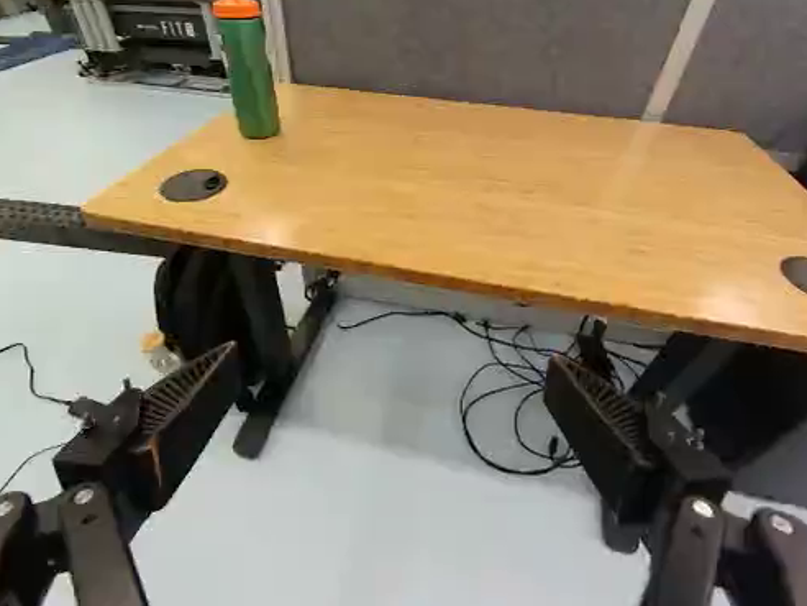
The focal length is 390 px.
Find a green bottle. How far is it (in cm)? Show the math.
Position in the image: (238, 15)
Edge pixels: (228, 66), (267, 58)
Span in pixels = sqrt((267 - 228)^2 + (66 - 58)^2) = 40 px
Real span ≈ 6.3 cm
Distance = focal length * real span / span in pixels = 390 * 6.3 / 40 = 61.4 cm
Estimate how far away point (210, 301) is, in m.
0.963
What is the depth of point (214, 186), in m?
0.591
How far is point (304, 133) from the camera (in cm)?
74.3
